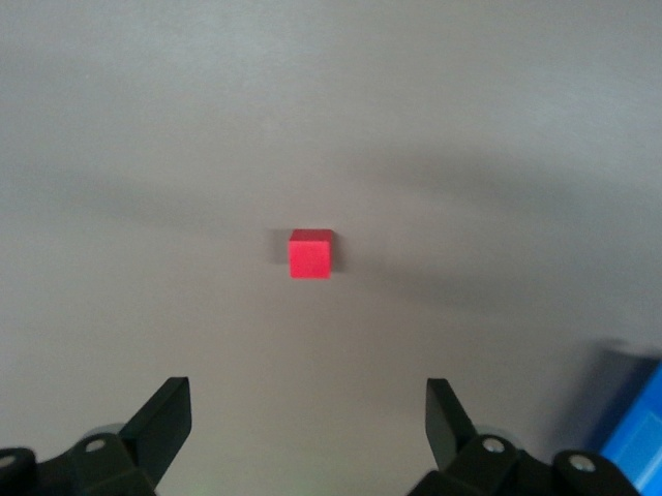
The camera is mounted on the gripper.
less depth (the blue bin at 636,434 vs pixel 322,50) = pixel 322,50
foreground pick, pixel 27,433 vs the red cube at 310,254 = the red cube at 310,254
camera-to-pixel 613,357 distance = 0.384 m
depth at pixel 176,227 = 0.374 m
